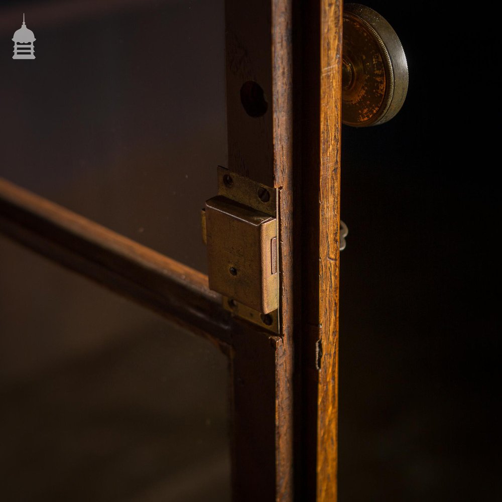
(1) how long the round brass knob seen at (371, 69) in real life
A: 33 cm B: 4 cm C: 9 cm D: 17 cm
Solution: B
